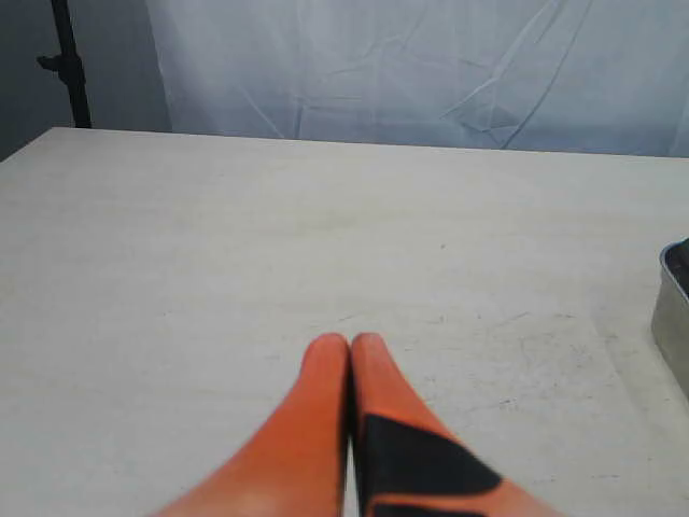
Along the gripper's axis, how far is the box at column 673, row 312 ahead of the jaws? [cm]
=> Around 21.1 cm to go.
How far do I need to slide sideways to line up with the box at column 673, row 312? [cm]
=> 21.6 cm to the right, more or less.
